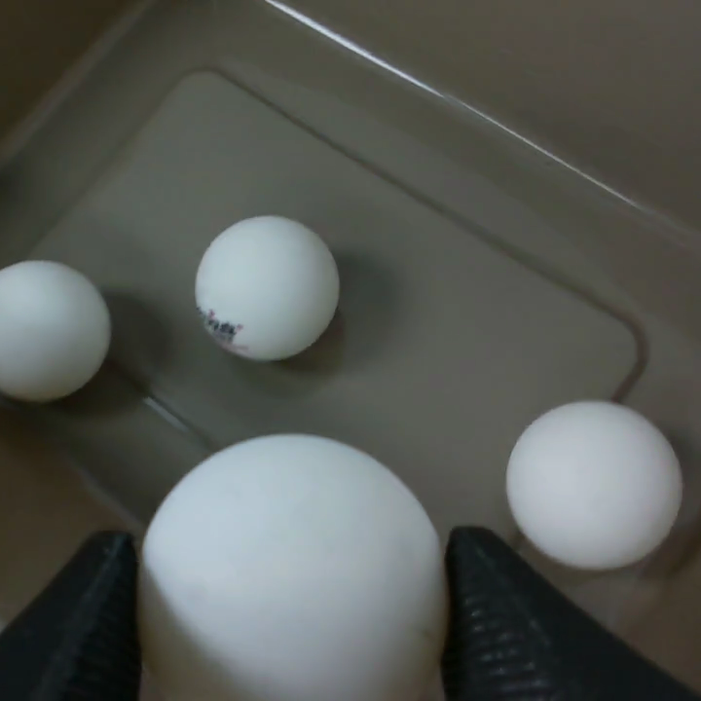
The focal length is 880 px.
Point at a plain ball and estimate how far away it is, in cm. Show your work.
Position in the image: (594, 478)
Opposite edges: (594, 401), (594, 569)
Apparent size = 569 - 401 = 168 px
Actual size ≈ 4.0 cm
Distance from the camera = focal length × actual size / apparent size = 880 × 4.0 / 168 = 21.0 cm
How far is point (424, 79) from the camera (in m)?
0.286
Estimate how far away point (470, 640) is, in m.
0.103
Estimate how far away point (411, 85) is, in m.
0.286
